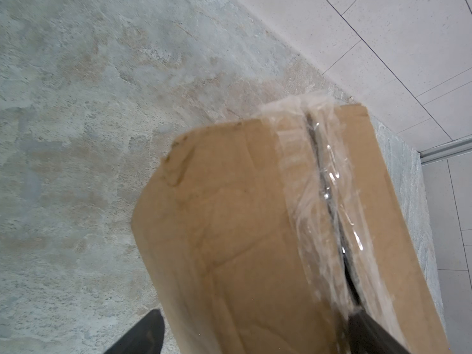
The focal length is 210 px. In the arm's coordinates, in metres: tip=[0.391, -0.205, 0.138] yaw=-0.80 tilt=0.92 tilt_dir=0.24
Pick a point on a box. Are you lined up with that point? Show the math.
Box: pixel (268, 193)
Where the gripper would land if it went straight down: (252, 321)
Offset right in the picture ≈ -0.010 m (as if seen from straight overhead; perspective puts the point's pixel right of the landing spot)
Offset up in the picture ≈ 0.046 m
Picture right, in the arm's axes = (cos(yaw), sin(yaw)) = (cos(-0.80), sin(-0.80)) = (0.697, -0.717)
Picture up, in the arm's axes = (-sin(yaw), cos(yaw)) = (0.717, 0.697)
Move = offset right · picture right + offset up · picture up = -0.010 · (0.697, -0.717) + 0.046 · (0.717, 0.697) = (0.026, 0.039) m
Goal = tip + move = (0.391, -0.205) + (0.026, 0.039) = (0.417, -0.166) m
Length of the move = √(0.026² + 0.039²) = 0.047 m
Lined up (within 0.02 m)? 0.047 ≥ 0.02, so no
